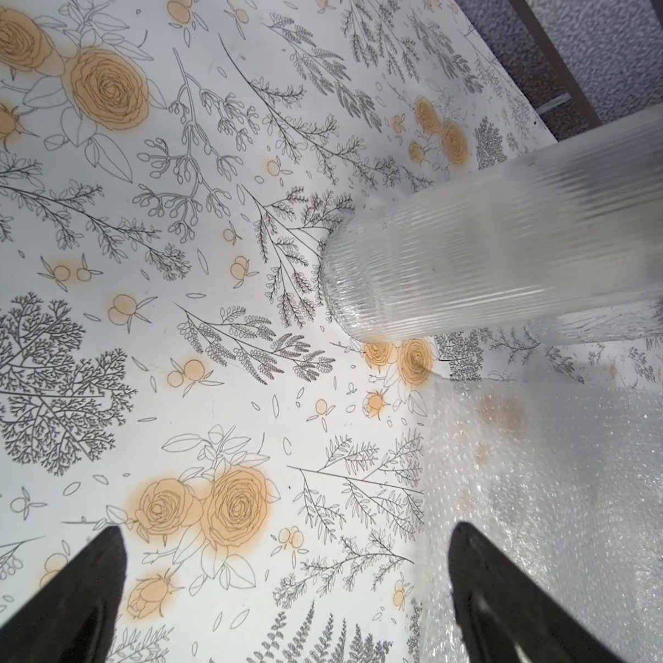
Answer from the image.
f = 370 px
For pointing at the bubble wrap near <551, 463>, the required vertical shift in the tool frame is down.
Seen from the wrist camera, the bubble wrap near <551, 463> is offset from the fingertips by 11.2 inches to the right.
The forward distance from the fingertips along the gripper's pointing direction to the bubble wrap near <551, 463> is 9.0 inches.
